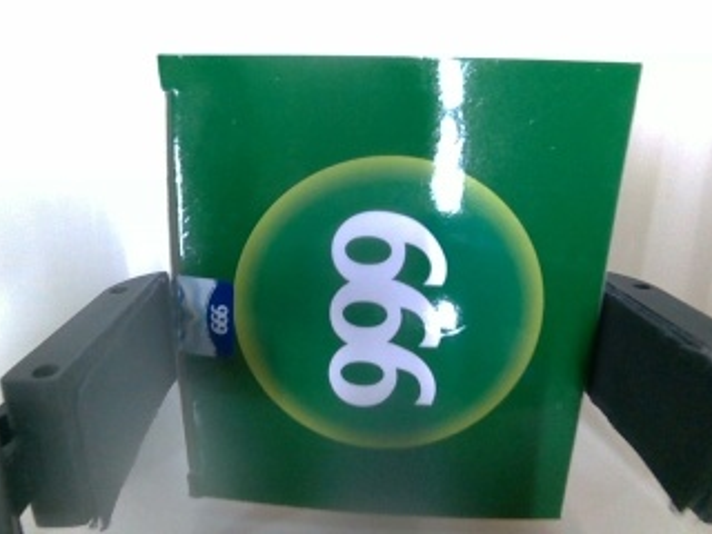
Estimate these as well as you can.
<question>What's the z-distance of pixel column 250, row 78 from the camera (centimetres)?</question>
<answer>6.5 cm or so.</answer>
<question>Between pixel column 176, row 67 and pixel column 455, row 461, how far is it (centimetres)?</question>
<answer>Looks like 7.5 cm.</answer>
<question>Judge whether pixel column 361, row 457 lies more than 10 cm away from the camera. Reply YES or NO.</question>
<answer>NO</answer>
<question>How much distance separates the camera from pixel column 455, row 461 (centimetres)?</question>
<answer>It's 8.2 cm away.</answer>
